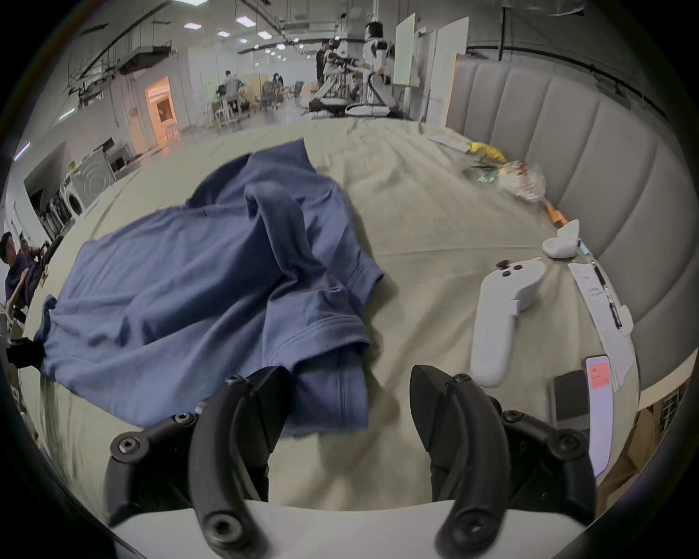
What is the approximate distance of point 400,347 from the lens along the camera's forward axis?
0.470 feet

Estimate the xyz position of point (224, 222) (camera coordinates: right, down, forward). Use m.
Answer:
(-0.160, -0.073, 0.227)

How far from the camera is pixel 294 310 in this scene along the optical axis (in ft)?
0.445

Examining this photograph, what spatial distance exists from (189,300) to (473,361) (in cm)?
23.9

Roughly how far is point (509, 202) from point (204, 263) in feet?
1.545

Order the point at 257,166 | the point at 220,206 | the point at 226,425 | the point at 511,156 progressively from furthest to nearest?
the point at 511,156 → the point at 257,166 → the point at 220,206 → the point at 226,425

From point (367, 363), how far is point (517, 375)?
131mm

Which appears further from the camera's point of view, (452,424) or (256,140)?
(256,140)

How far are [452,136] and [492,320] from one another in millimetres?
718

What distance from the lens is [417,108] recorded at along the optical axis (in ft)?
8.456

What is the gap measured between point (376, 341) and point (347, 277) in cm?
5.9

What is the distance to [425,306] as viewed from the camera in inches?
6.45

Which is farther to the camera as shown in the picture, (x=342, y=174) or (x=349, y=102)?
(x=349, y=102)

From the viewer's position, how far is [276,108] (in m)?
3.979

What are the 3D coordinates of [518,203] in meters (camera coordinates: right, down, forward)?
(0.328, -0.148, 0.295)

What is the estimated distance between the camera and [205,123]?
359.3 centimetres

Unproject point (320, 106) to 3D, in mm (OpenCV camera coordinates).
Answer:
(-493, -2910, 2646)

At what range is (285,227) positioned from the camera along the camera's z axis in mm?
159

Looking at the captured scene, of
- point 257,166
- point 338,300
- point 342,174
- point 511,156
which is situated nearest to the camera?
point 338,300

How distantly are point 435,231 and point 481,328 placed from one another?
4.95 inches

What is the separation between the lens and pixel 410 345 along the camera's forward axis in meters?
0.144

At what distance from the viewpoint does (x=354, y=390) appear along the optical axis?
0.115 meters
